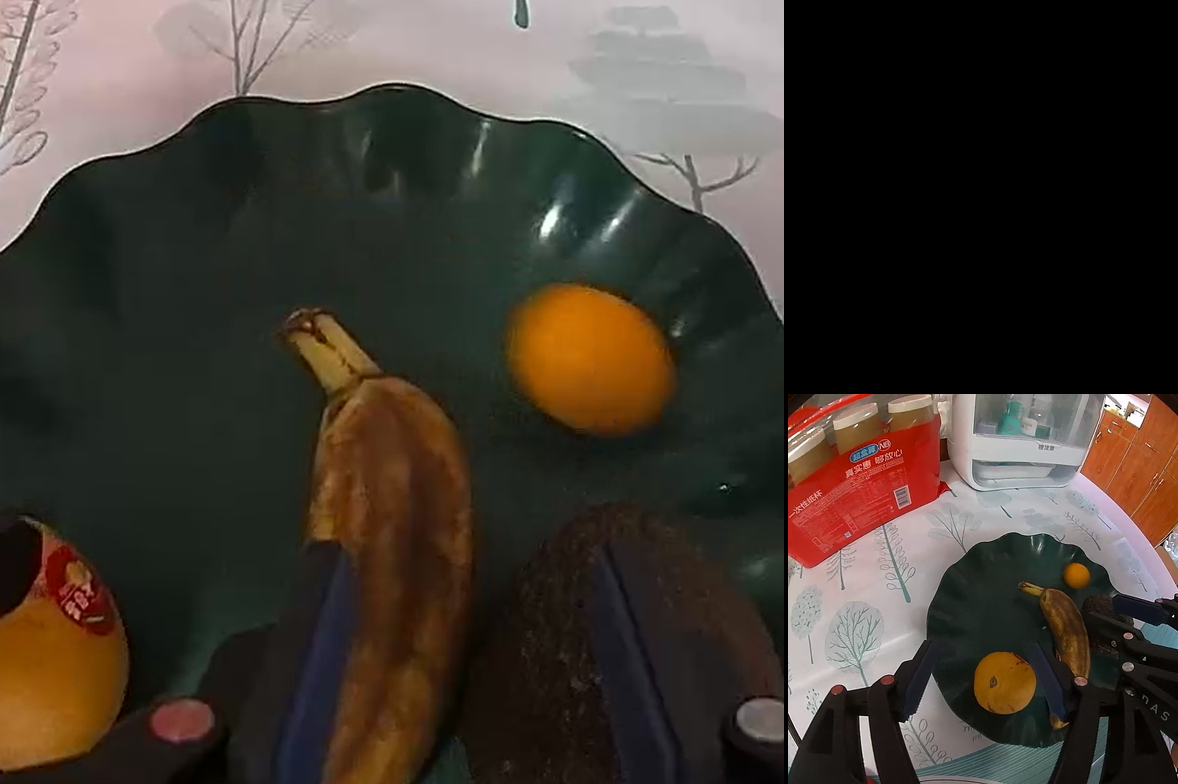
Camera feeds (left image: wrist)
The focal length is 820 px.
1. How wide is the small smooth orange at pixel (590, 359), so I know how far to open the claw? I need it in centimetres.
3.8 cm
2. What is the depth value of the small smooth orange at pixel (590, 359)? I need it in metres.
0.170 m
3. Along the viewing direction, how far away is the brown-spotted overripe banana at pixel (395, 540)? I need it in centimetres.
15.1 cm
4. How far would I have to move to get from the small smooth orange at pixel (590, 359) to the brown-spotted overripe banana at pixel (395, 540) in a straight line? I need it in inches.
2.2 in
